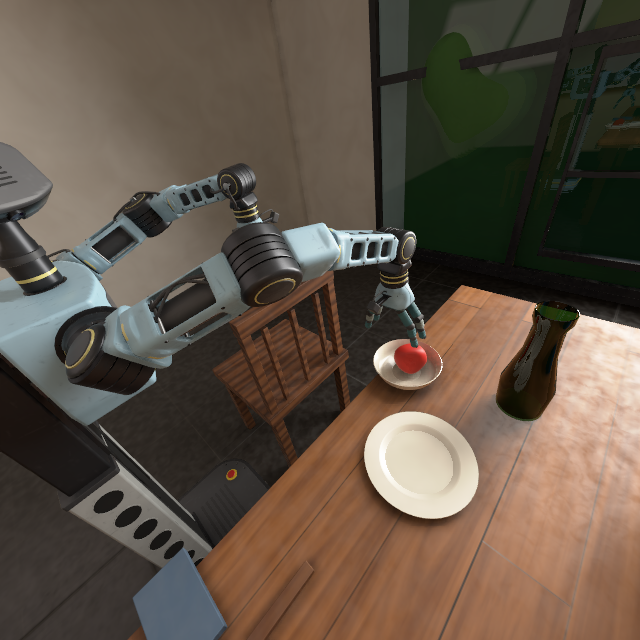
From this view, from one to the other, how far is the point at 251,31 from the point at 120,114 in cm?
158.4

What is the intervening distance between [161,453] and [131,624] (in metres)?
0.726

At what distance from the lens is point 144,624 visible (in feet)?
1.621

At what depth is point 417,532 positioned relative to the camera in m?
0.554

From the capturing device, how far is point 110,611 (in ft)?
3.810

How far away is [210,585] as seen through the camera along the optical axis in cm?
53.7

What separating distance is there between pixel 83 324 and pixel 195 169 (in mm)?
3022

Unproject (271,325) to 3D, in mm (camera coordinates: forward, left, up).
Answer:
(2552, 425, -48)

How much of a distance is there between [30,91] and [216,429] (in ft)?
8.630

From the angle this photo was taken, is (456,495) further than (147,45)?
No

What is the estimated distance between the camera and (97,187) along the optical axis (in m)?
2.417

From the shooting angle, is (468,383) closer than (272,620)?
No

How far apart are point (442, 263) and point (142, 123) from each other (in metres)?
2.977

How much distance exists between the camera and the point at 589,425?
666 millimetres

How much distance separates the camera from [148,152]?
2.588 m

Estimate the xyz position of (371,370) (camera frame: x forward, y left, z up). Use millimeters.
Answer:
(1967, -348, -341)

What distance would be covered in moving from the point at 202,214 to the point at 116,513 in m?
2.989

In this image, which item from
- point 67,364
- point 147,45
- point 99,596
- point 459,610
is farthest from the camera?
point 147,45

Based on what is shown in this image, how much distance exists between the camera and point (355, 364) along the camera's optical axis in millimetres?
2032

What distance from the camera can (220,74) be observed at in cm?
279.4

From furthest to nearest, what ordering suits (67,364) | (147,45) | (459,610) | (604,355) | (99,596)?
(147,45) > (99,596) > (604,355) > (459,610) > (67,364)

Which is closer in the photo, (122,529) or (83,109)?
(122,529)

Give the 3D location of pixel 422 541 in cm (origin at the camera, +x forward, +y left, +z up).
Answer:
(54.2, -19.1, -41.3)
